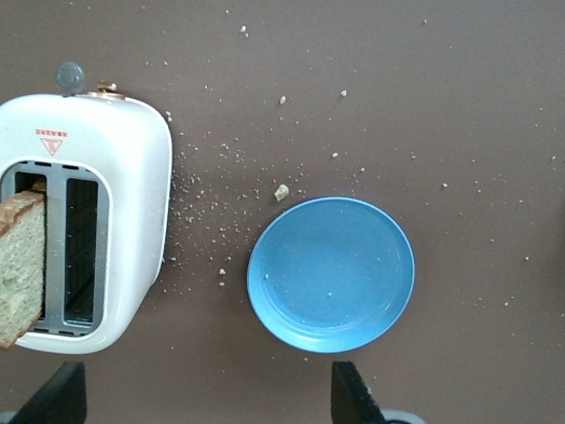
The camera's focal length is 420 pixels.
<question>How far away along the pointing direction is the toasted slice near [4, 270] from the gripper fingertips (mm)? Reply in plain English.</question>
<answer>The approach-axis offset between the TCP and the toasted slice near [4, 270] is 125mm.</answer>
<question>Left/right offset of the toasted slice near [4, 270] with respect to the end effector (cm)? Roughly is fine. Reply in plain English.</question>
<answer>In the left-right direction, the toasted slice near [4, 270] is displaced from the claw by 15cm to the left.</answer>
